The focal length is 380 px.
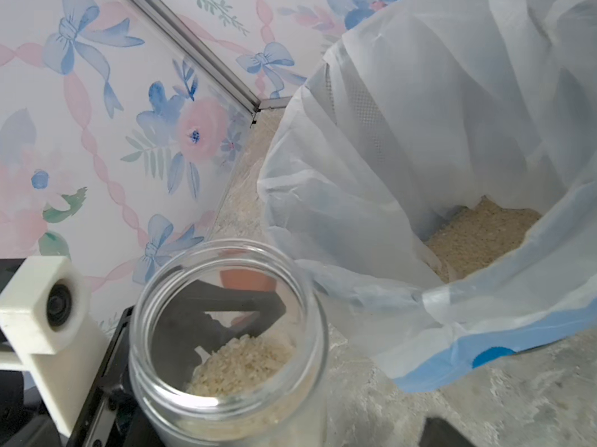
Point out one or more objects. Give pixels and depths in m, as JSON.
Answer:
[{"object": "white liner", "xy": [489, 118], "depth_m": 0.353}]

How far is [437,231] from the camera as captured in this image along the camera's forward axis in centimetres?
51.1

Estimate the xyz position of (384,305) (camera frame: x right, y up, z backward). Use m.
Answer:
(0.049, -0.046, -0.235)

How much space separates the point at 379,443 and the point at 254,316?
1.163 feet

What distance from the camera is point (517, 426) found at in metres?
0.41

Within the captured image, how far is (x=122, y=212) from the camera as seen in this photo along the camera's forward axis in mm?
706

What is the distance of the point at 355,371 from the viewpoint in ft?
1.69

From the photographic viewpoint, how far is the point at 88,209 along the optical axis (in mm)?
653

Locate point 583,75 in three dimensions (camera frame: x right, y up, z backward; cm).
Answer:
(16.9, 8.3, -25.6)

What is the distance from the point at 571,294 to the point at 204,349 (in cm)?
20.9

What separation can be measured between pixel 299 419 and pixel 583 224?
0.532 feet

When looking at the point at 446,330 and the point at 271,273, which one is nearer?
the point at 271,273

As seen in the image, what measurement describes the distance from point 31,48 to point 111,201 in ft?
0.88

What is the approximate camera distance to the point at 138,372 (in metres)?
0.15

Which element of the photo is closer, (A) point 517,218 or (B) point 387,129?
(B) point 387,129

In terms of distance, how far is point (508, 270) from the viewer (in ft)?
0.69

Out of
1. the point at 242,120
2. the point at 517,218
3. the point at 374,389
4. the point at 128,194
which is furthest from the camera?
the point at 242,120

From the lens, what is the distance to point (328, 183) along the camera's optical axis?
33.4cm
